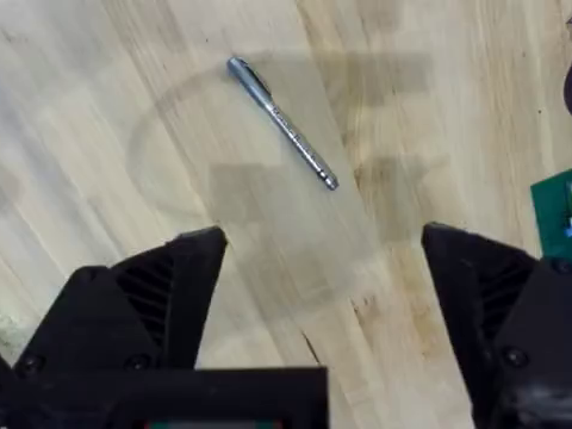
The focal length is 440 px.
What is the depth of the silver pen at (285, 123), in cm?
37.3
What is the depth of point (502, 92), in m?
0.394
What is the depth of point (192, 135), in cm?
36.9
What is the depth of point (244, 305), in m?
0.438
